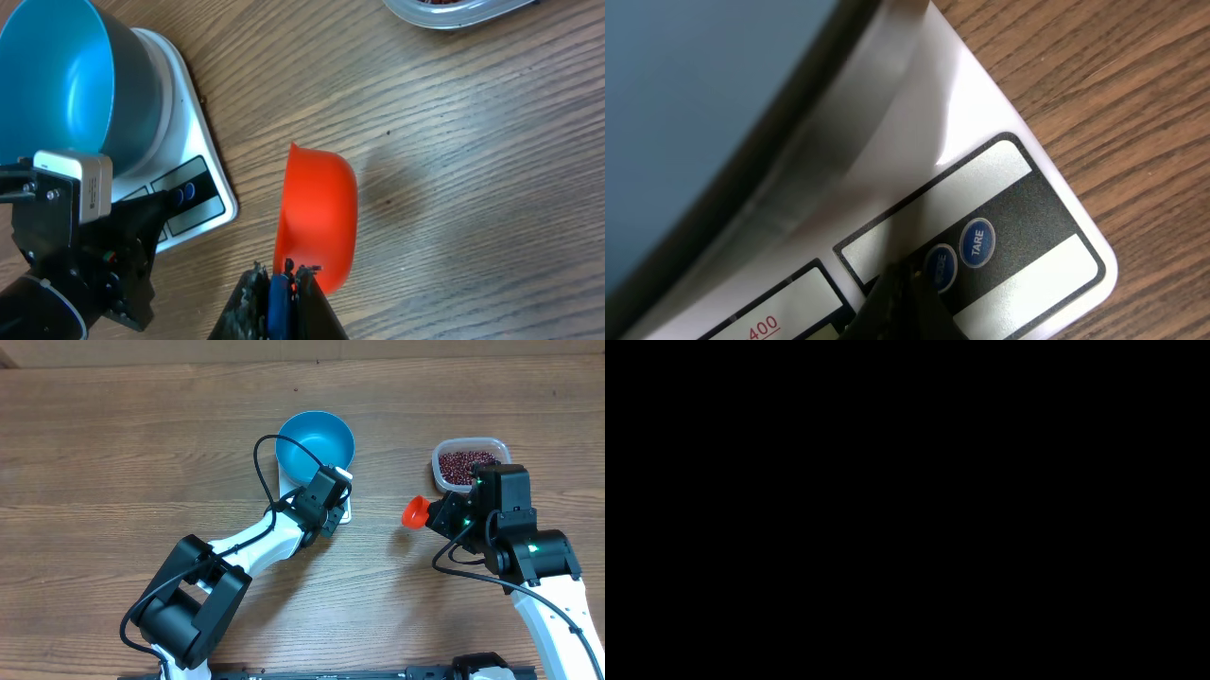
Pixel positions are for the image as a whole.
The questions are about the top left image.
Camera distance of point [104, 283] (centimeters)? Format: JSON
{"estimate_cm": 23.0}
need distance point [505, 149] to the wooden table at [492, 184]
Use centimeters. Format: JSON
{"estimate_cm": 2.4}
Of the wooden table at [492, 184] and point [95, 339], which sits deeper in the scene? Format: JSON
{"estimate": "point [95, 339]"}
